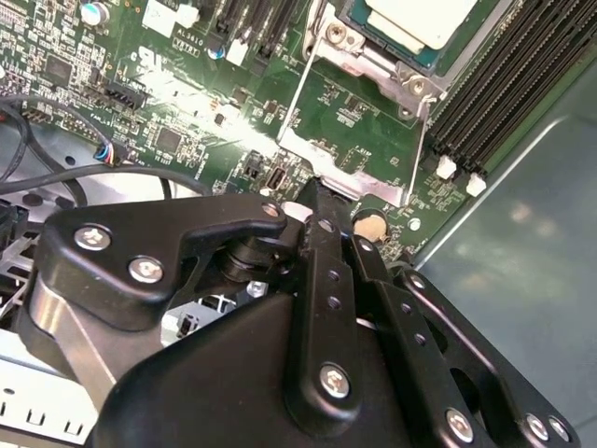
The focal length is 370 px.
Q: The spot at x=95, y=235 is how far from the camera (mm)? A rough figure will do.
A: 70 millimetres
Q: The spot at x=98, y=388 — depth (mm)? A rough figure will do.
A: 61 millimetres
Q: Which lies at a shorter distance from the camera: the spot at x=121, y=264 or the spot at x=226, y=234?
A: The spot at x=121, y=264
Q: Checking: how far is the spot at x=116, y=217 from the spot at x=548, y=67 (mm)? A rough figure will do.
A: 198 millimetres
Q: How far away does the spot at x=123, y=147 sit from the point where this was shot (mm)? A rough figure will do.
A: 197 millimetres
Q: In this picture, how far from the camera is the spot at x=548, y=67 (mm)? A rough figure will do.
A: 174 millimetres
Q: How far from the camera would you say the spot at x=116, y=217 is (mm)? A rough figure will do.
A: 77 millimetres
